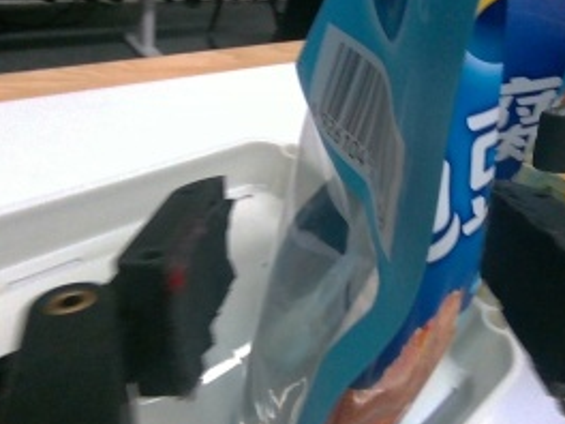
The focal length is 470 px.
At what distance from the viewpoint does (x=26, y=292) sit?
23.9 centimetres

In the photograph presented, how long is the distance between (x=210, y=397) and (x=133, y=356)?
154mm

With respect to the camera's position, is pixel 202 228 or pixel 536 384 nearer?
pixel 202 228

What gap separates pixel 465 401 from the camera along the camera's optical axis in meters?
0.22

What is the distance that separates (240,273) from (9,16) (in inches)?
79.78

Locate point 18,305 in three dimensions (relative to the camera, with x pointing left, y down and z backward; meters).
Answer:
(0.127, 0.045, -0.233)

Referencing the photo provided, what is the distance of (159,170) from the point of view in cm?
27.2

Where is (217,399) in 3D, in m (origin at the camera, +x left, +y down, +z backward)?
(0.029, 0.086, -0.217)

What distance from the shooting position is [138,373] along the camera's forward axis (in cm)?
7.7

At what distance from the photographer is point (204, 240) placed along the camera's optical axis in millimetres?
83

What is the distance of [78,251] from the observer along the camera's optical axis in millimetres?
260

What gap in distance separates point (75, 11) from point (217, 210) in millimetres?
2238

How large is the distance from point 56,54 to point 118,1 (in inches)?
22.01

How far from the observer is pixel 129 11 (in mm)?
2102

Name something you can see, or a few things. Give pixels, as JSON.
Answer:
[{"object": "bag", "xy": [416, 157]}]

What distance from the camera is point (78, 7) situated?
2007 mm

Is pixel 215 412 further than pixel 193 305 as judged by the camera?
Yes

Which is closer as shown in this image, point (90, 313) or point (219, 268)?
point (90, 313)
